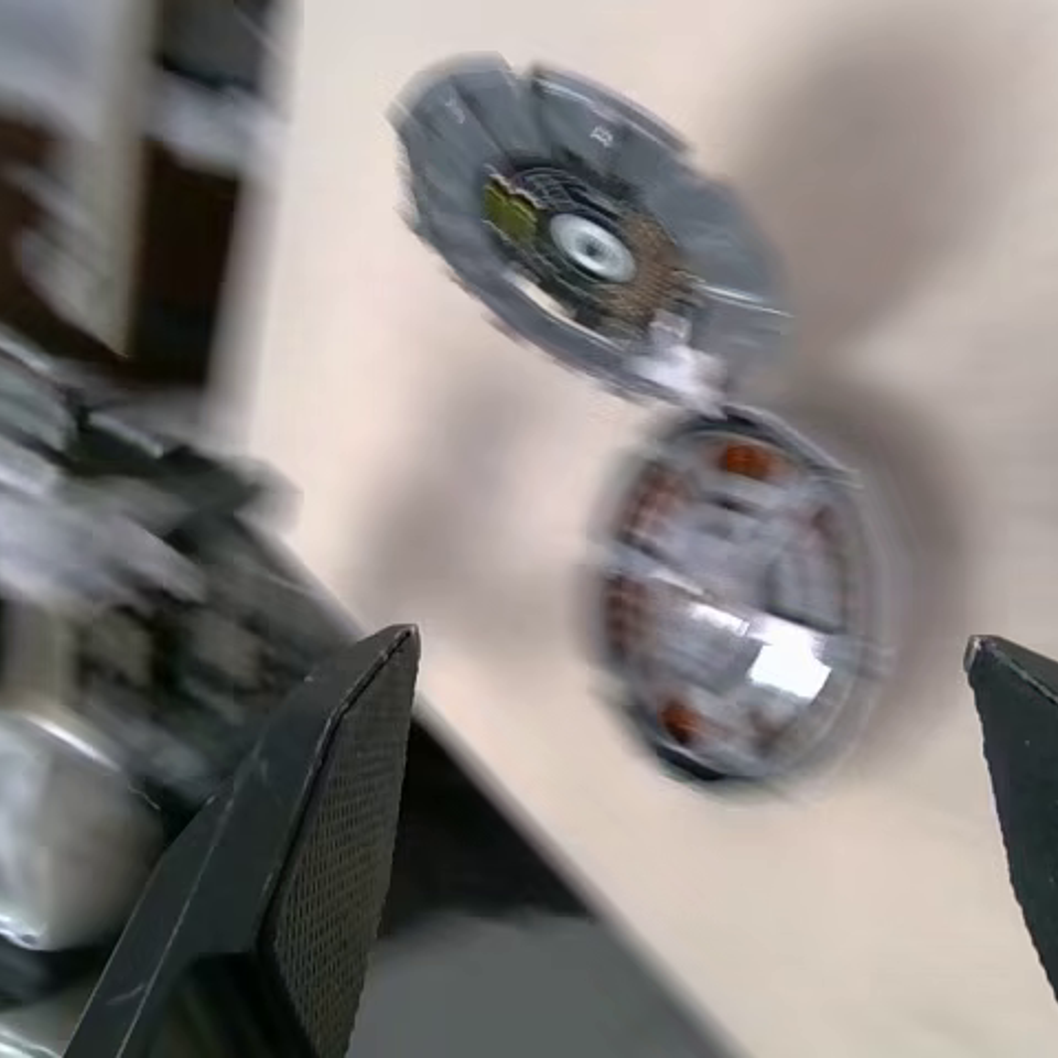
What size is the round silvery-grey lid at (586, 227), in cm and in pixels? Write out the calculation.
Real span ≈ 7.8 cm
Endpoints: (430, 70), (737, 378)
Apparent span = √((737 − 430)² + (378 − 70)²) = 435 px
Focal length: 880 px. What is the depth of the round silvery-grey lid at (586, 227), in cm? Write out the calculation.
Distance from the camera = focal length × real span / apparent span = 880 × 7.8 / 435 = 15.8 cm
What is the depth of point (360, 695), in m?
0.084
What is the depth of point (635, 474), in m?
0.199
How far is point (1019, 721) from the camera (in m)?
0.090
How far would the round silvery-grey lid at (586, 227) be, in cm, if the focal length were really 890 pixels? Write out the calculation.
Distance from the camera = focal length × real span / apparent span = 890 × 7.8 / 435 = 16.0 cm
